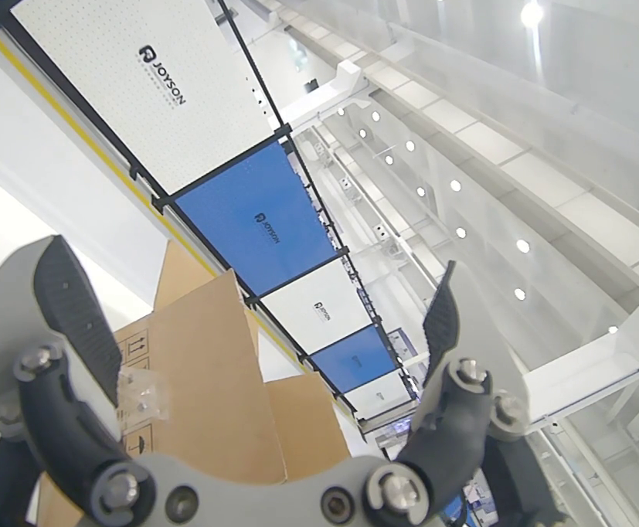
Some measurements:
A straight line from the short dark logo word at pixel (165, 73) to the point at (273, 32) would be 10.92 m long.
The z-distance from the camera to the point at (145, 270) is 2.06 m.
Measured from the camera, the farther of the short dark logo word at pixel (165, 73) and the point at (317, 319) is the point at (317, 319).
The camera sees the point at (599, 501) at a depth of 9.16 m.
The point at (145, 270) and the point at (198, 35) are 1.45 m apart.
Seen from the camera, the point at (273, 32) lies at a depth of 11.12 m.
